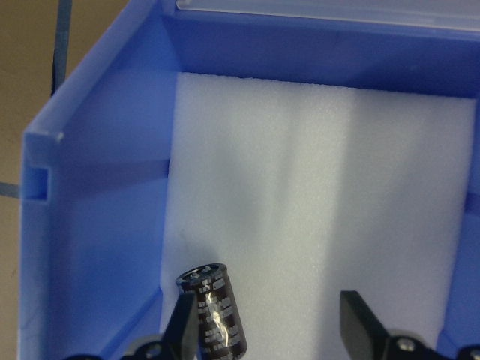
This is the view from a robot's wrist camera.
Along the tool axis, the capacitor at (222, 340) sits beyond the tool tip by 1.6 in.
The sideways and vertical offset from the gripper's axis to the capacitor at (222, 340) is 0.9 in left and 1.6 in down.
